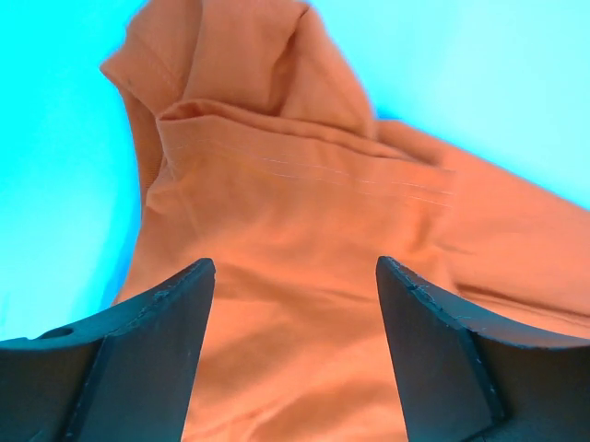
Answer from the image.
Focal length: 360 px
### How far is pixel (487, 51) from where the picture was taken?
approx. 0.195 m

### Work out how much farther pixel (547, 203) lies from the camera than pixel (147, 265) does.
approx. 0.038 m

### Quick one: depth of pixel (426, 157)?
approx. 0.197 m

### What's the camera depth reading for pixel (560, 85)?
approx. 0.205 m

### From where the camera stands, is pixel (337, 349) or pixel (138, 42) closer?
pixel (138, 42)

